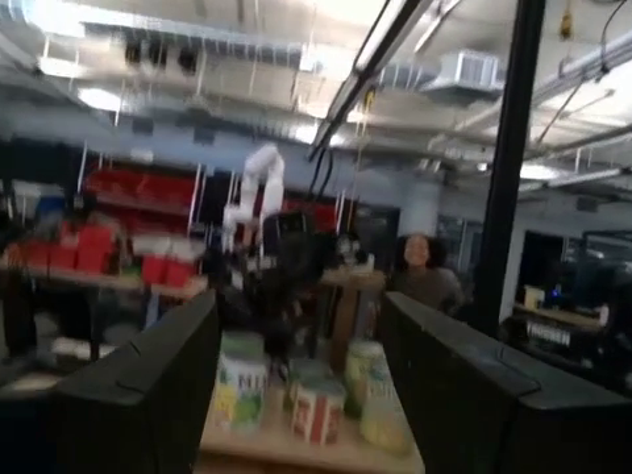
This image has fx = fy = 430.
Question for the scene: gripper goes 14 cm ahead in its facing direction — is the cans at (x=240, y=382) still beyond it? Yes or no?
yes

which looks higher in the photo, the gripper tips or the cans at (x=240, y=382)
the gripper tips

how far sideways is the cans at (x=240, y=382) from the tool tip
left: 4.6 cm

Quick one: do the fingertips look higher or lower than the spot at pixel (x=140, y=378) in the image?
higher

